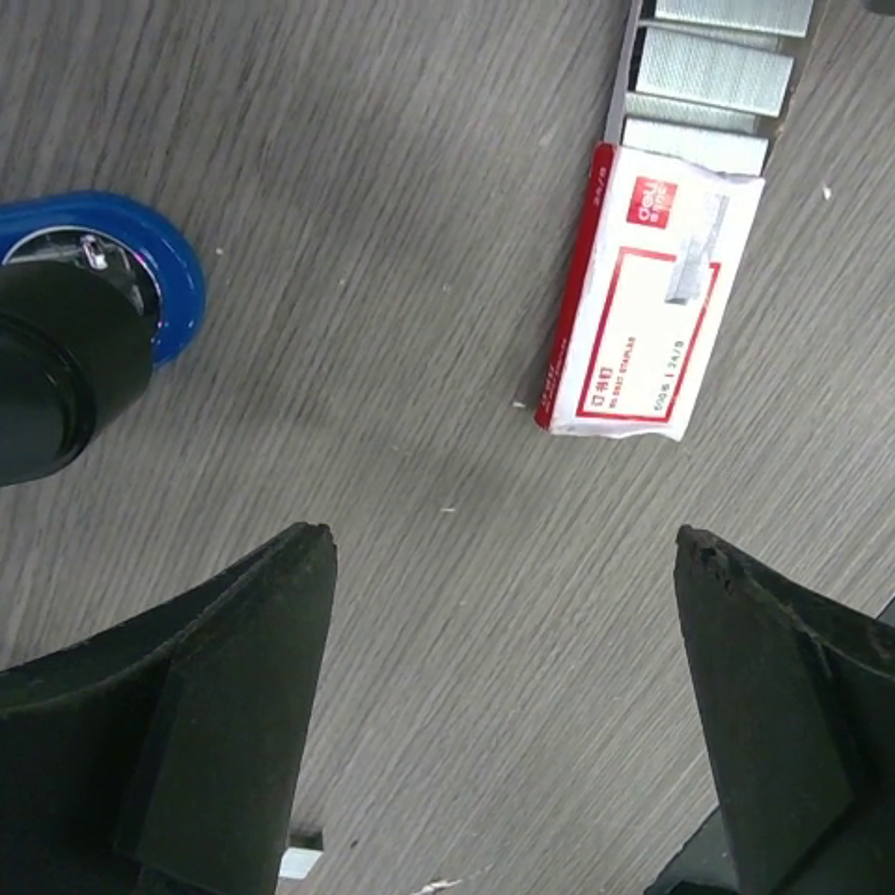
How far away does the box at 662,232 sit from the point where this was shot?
16.5 cm from the camera.
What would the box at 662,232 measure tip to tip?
around 6.6 cm
